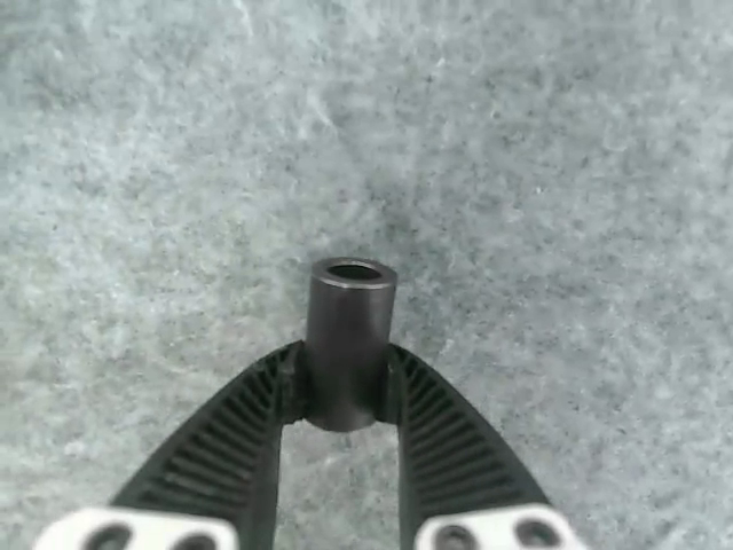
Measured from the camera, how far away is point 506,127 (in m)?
0.14

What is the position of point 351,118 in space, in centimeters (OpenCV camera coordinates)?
(-0.7, -4.1, 13.4)

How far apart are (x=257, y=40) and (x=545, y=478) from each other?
14.3 centimetres

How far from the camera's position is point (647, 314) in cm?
14.5

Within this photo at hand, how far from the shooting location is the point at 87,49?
0.424 ft

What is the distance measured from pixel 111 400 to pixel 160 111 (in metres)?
0.08

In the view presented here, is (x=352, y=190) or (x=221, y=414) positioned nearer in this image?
(x=221, y=414)

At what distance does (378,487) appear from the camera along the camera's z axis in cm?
14.6

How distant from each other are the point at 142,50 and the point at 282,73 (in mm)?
35

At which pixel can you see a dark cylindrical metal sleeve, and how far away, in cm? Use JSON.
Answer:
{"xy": [349, 332], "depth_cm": 11.2}

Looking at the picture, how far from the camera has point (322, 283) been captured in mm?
111

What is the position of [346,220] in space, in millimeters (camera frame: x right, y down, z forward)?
(-8, -15, 137)

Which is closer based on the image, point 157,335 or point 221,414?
point 221,414

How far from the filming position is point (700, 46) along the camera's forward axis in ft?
0.44

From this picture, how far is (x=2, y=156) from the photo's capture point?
0.431 ft

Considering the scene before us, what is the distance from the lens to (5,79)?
0.13m

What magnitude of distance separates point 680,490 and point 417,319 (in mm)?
94
